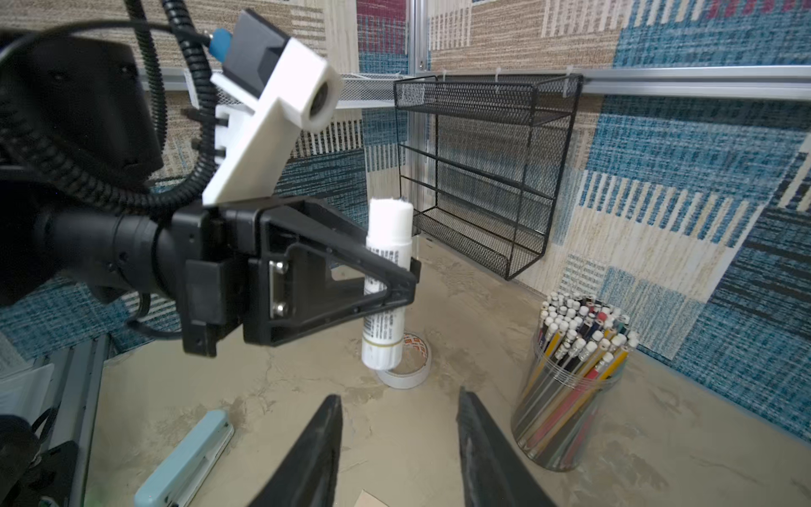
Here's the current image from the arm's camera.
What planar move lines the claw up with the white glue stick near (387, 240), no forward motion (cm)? Left 0.5 cm / up 2.5 cm.
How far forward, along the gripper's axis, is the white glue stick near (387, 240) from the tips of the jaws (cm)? 7.3 cm.
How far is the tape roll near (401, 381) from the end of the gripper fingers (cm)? 34.8 cm.
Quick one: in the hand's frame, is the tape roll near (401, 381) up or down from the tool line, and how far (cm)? Down 26.1 cm.
